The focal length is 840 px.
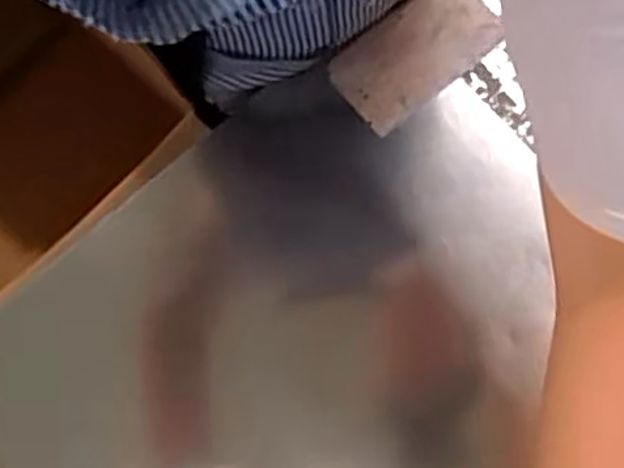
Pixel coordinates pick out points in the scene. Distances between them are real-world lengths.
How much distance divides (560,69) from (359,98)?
12.74 inches

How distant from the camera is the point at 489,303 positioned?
56.4cm

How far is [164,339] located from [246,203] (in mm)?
156

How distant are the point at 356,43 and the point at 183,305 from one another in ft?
1.057

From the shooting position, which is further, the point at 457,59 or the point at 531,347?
the point at 457,59

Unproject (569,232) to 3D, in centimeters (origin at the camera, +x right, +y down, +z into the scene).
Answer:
(11.0, -0.1, 34.6)

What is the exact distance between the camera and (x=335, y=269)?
2.868 ft

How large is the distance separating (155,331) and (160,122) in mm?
282

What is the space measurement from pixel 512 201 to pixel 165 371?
37.3 centimetres

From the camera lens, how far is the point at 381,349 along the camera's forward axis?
87.3 centimetres

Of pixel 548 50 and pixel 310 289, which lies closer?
pixel 548 50

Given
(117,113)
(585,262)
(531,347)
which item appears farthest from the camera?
(117,113)

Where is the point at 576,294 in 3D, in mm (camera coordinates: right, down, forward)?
(111, 26, 342)

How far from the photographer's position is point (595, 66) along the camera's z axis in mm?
270

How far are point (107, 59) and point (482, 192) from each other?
53.9 cm

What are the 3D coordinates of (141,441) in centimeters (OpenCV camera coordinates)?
(-14.4, 17.8, 75.2)

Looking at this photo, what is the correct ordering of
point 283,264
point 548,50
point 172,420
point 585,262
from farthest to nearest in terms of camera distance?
point 283,264, point 172,420, point 585,262, point 548,50

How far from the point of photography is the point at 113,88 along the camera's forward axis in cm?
95.8

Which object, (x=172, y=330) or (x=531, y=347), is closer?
(x=531, y=347)

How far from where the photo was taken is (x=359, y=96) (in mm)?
606

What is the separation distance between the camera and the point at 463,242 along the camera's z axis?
578mm

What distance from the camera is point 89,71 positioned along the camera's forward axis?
952 millimetres

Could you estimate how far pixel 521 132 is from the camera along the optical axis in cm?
57.7
